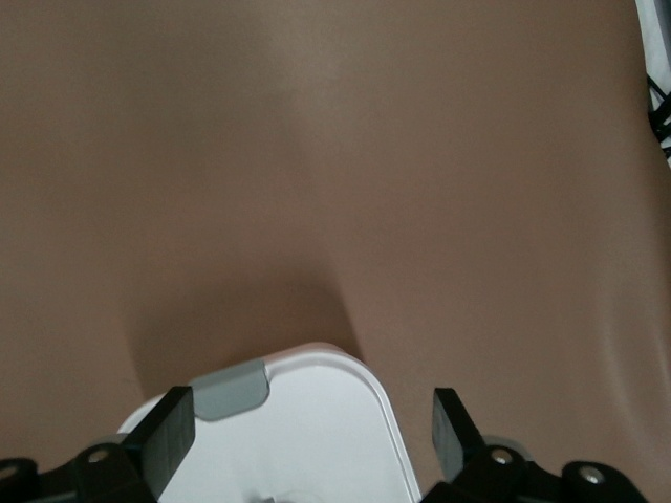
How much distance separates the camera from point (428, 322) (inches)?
18.8 inches or so.
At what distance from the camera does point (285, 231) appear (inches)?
Roughly 18.4 inches from the viewpoint.
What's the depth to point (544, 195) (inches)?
Depth: 18.7 inches.
